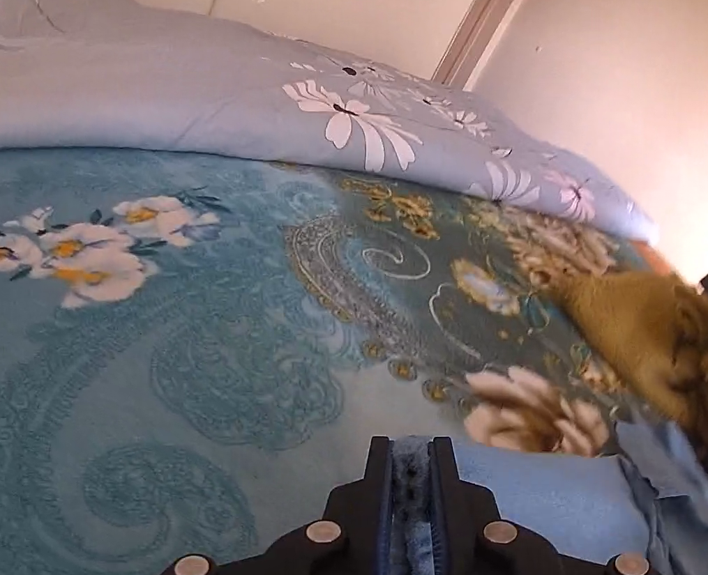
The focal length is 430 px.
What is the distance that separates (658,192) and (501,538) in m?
2.161

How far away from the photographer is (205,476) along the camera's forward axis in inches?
7.63

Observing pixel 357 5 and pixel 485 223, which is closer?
pixel 485 223

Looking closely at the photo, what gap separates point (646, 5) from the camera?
1564mm

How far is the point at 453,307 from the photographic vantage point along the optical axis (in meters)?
0.385

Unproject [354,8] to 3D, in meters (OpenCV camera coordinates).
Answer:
(-0.029, -1.087, 1.418)

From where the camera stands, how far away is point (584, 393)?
348 millimetres

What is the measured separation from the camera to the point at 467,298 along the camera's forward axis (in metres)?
0.405

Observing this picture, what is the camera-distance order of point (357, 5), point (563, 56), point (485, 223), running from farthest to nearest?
point (563, 56)
point (357, 5)
point (485, 223)

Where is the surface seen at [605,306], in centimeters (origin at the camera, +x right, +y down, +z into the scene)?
(27.4, 1.5, 41.6)

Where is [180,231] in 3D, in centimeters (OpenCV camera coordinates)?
(-14.7, -4.9, 34.3)

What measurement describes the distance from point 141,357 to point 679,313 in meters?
0.492

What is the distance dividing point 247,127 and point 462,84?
2.869 meters

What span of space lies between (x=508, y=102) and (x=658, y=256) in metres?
2.000

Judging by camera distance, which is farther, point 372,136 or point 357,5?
point 357,5

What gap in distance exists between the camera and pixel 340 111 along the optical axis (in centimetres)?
56.0

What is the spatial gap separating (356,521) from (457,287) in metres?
0.358

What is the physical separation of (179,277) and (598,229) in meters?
0.798

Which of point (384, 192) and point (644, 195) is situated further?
point (644, 195)

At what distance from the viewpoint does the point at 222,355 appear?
0.854ft

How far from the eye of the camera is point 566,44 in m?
2.085

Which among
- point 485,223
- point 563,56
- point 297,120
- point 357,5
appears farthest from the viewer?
point 563,56

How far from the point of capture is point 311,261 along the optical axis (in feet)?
1.206
